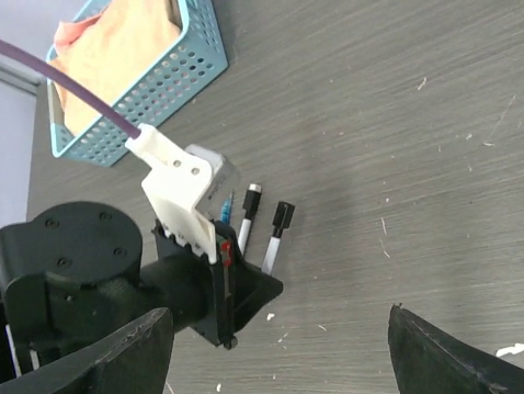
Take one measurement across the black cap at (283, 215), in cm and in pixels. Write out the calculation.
True span ≈ 3.6 cm
Opposite edges: (277, 237), (287, 204)
Span in the image = √((287 - 277)² + (237 - 204)²) = 34 px
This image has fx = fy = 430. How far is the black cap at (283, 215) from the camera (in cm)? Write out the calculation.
Depth = focal length × true span / span in the image = 430 × 3.6 / 34 = 45.5 cm
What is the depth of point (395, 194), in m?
0.40
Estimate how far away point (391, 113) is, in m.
0.41
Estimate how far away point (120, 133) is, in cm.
60.3
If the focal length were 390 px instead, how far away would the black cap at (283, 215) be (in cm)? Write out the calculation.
Depth = focal length × true span / span in the image = 390 × 3.6 / 34 = 41.3 cm
